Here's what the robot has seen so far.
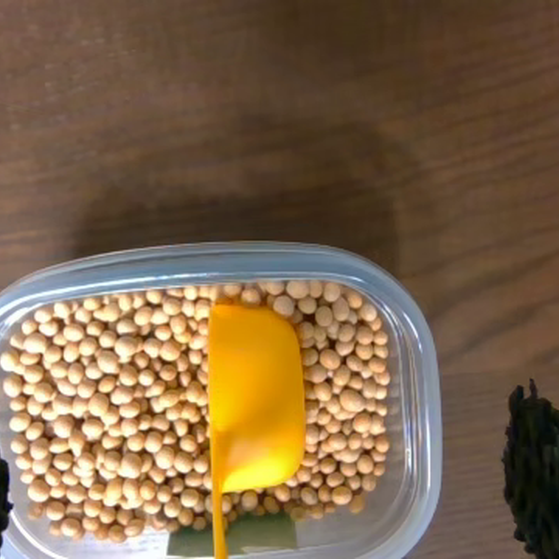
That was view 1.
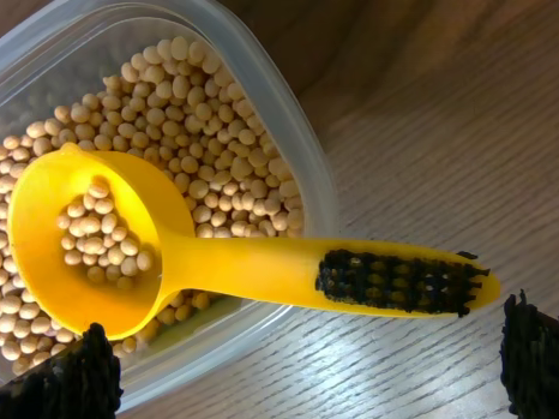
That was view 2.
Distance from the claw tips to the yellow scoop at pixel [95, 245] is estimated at 0.101 meters.
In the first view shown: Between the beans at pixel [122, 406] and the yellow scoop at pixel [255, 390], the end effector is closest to the yellow scoop.
